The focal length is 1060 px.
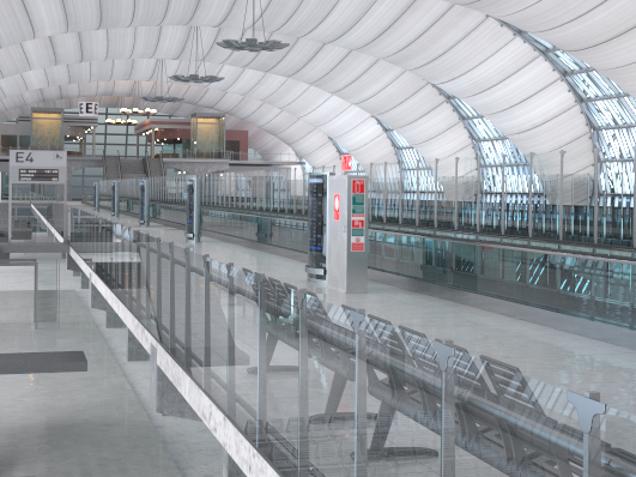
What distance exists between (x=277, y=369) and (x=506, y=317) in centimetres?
789

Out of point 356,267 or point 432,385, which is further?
point 356,267

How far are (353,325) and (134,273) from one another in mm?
8894

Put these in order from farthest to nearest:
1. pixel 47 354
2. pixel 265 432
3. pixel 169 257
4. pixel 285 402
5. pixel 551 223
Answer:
1. pixel 47 354
2. pixel 551 223
3. pixel 169 257
4. pixel 265 432
5. pixel 285 402

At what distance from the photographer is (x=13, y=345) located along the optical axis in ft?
145

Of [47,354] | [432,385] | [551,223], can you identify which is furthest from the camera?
[47,354]

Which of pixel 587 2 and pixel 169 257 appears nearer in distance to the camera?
pixel 169 257

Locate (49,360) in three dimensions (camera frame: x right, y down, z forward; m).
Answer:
(-5.66, 2.56, 22.70)

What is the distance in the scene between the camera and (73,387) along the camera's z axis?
1383 inches

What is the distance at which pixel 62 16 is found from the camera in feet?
200

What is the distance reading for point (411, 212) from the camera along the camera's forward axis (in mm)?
21426

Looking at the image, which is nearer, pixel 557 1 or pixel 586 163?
pixel 586 163

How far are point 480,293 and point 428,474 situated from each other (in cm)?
1092

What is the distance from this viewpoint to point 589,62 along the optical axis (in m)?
55.0

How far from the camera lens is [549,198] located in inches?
624

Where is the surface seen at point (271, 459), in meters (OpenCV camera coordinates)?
(-0.27, 1.27, 6.18)

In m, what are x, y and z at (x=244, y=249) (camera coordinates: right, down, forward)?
(-1.89, 0.29, 27.65)

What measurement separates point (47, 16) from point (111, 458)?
132ft

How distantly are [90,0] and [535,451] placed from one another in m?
60.1

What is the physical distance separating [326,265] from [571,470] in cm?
1502

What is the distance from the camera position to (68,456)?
86.3 ft

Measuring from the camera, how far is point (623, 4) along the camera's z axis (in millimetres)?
48424

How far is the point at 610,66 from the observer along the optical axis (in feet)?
176
